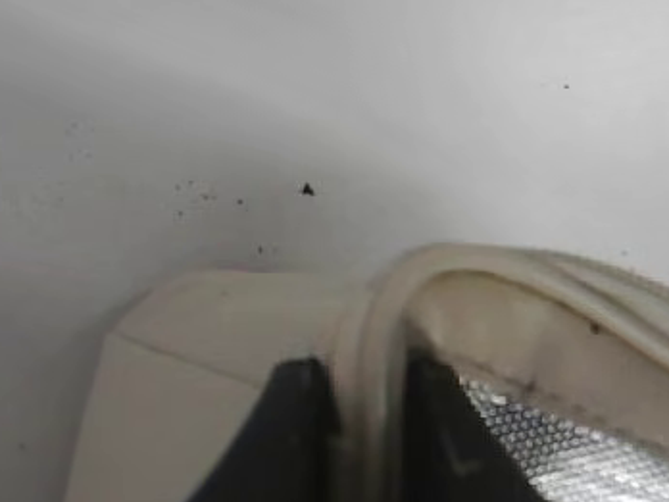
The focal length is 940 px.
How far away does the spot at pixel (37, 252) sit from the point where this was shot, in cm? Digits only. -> 23.9
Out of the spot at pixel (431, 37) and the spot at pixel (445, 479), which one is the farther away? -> spot at pixel (431, 37)
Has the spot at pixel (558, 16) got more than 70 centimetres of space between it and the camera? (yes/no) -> No
